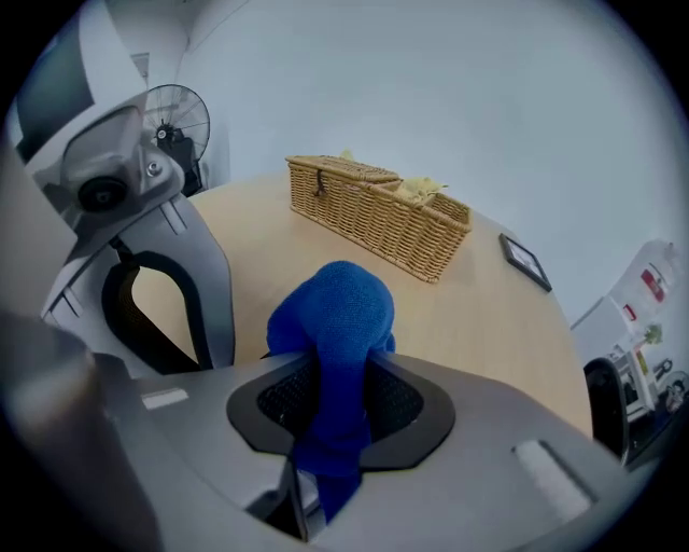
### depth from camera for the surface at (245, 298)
roughly 15.4 centimetres

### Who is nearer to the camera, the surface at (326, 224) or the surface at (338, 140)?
the surface at (326, 224)

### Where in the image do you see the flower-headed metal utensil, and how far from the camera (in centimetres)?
not visible

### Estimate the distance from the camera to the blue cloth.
roughly 9.6 centimetres

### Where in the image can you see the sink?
not in view

